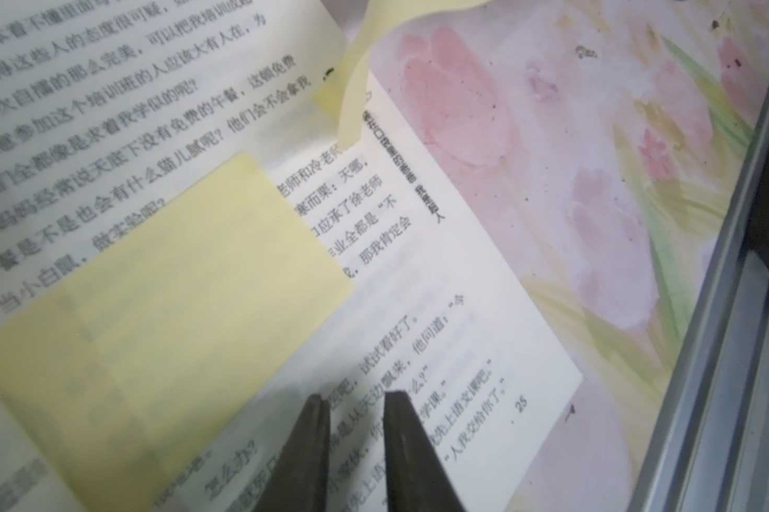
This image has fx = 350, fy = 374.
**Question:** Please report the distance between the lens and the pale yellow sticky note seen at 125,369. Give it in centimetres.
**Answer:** About 8.9 centimetres from the camera.

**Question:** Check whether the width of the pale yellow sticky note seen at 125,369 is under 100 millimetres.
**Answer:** yes

